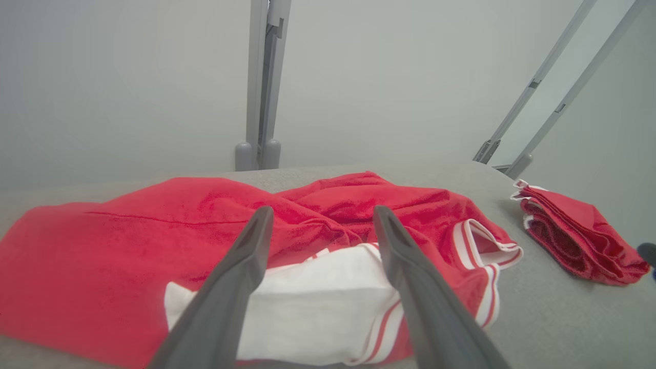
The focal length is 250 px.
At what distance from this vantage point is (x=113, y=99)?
42.7 centimetres

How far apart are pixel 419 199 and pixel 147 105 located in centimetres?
49.2

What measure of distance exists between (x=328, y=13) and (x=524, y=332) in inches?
22.66

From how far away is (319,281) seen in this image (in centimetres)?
12.7

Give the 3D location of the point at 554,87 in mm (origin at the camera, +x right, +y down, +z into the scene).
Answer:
(828, -329, 885)

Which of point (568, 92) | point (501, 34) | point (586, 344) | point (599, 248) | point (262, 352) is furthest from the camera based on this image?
point (568, 92)

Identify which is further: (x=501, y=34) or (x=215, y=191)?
(x=501, y=34)

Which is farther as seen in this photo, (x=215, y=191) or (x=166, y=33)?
(x=166, y=33)

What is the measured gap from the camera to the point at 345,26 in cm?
53.5

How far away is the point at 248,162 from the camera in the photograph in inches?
24.66

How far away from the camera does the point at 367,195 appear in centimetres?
22.7

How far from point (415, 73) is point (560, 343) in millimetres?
643

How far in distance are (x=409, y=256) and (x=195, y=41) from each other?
0.504m

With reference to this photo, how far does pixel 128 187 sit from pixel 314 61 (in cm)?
43.5

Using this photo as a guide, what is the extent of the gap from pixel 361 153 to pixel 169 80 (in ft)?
1.769

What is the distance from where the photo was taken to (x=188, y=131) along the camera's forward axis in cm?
52.2

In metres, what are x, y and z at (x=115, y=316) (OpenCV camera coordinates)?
(-0.111, 0.073, 0.129)

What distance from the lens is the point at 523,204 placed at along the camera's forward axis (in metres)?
0.350

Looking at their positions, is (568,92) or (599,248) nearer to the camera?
(599,248)

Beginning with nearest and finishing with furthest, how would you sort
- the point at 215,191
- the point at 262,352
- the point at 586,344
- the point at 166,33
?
the point at 262,352, the point at 215,191, the point at 586,344, the point at 166,33

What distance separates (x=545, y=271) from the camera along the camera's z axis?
0.288 meters

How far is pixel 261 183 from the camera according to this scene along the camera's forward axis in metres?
0.309

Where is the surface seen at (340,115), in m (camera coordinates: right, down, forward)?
(0.038, -0.167, 0.679)
